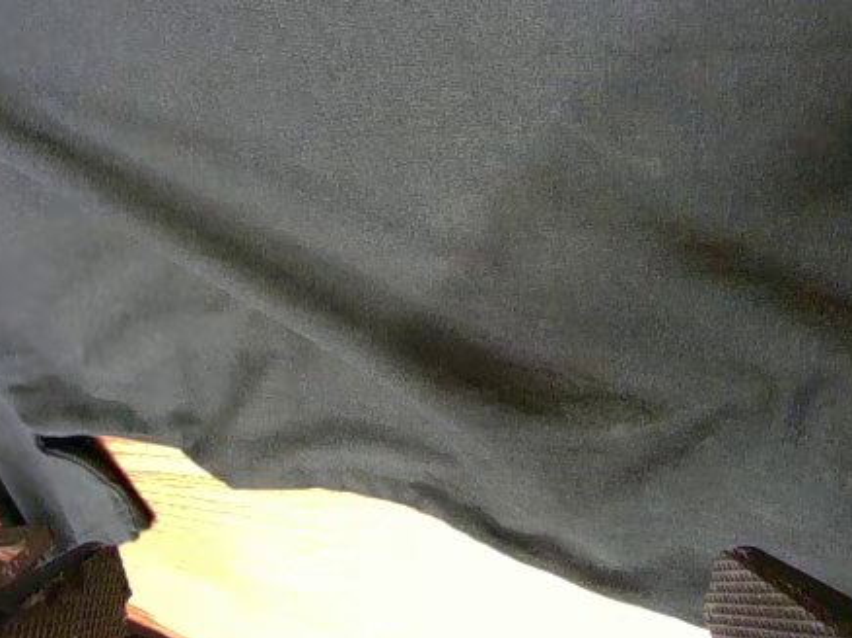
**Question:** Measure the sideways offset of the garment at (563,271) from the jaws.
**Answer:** 1.4 in to the right.

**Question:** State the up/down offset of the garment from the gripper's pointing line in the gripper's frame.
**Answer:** 0.9 in up.

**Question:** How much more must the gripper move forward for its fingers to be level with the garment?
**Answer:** About 3.1 in.

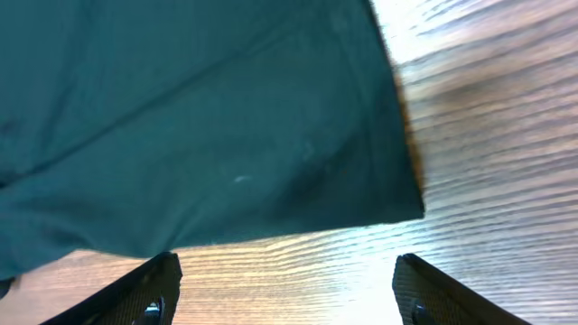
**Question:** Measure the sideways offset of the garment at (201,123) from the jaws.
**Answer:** 2.1 in to the left.

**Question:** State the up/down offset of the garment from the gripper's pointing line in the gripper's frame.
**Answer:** 0.6 in up.

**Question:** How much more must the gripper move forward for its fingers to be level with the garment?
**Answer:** About 4.2 in.

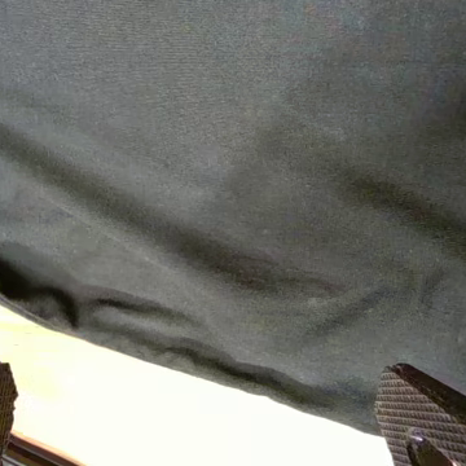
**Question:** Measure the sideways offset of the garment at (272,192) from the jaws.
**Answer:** 1.1 in to the right.

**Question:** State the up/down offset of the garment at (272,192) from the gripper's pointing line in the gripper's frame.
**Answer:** 0.7 in up.

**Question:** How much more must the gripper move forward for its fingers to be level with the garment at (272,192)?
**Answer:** About 3.2 in.

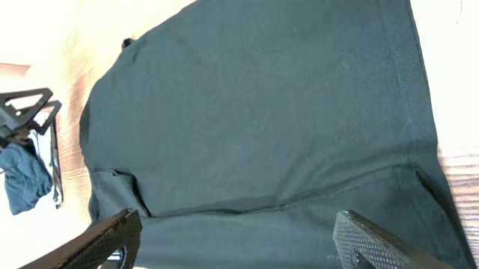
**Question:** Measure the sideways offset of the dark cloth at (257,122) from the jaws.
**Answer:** 0.8 in to the right.

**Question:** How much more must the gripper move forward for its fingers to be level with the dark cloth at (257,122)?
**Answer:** About 7.3 in.

